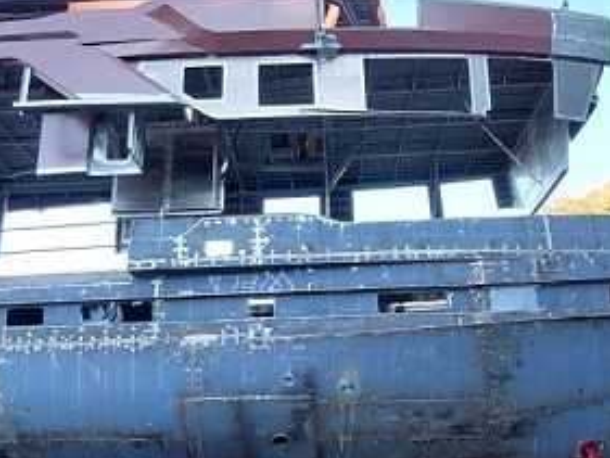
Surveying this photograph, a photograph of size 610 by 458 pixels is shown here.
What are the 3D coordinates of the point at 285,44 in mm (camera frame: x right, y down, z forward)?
(-331, -2807, 11433)

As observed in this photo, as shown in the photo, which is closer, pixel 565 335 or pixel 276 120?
pixel 565 335

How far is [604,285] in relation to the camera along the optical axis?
399 inches

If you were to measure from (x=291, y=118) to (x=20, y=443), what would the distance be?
647cm

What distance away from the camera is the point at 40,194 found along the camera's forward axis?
16.4 m

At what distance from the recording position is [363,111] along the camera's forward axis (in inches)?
437

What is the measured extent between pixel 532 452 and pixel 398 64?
6050 millimetres

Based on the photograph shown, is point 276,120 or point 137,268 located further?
point 276,120

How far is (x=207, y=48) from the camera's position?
11.4 metres

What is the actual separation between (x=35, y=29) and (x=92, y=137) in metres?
1.91

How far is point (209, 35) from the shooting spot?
11.4 meters

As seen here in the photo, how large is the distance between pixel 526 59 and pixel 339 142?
3.73 m

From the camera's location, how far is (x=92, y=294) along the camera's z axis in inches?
422

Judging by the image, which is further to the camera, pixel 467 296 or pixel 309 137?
pixel 309 137

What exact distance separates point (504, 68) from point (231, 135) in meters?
4.63

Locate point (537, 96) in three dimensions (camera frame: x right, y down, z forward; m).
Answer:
(3.91, -2.25, 13.08)

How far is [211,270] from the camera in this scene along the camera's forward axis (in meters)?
10.5

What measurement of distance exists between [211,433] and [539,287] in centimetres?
484

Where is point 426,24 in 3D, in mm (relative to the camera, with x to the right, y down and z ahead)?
(1809, -3099, 11568)

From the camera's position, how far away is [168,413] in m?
10.2

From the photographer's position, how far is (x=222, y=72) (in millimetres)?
11486
